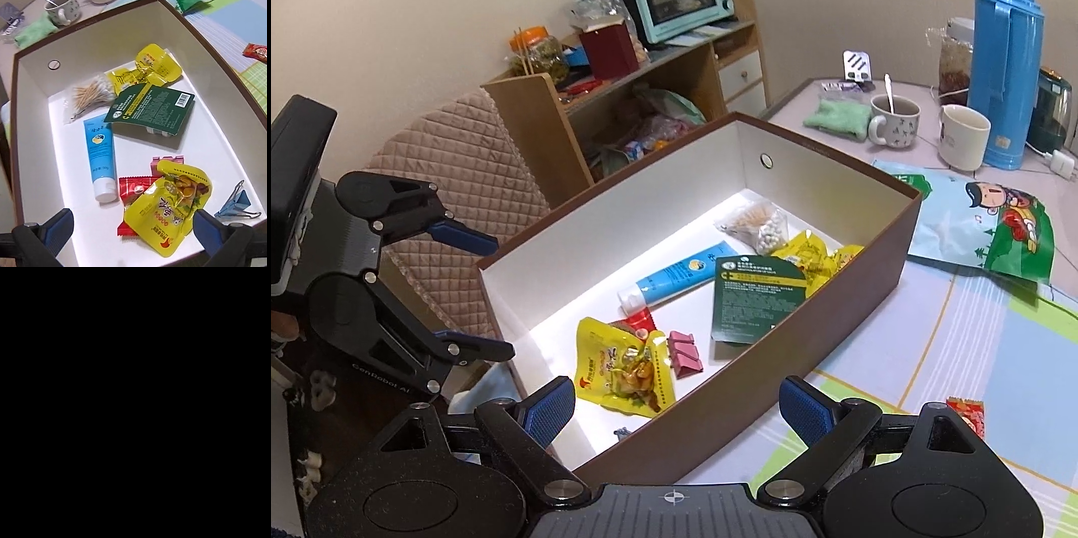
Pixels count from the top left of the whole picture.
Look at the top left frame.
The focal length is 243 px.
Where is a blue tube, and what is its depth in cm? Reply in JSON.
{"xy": [98, 155], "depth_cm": 32.1}
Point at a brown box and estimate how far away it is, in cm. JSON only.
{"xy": [219, 83], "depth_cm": 25.8}
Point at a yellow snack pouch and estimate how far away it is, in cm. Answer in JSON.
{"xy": [167, 207], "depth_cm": 25.7}
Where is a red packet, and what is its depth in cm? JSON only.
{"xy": [133, 186], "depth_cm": 29.8}
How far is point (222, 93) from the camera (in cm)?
26.2
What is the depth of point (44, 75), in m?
0.380
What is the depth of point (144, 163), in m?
0.325
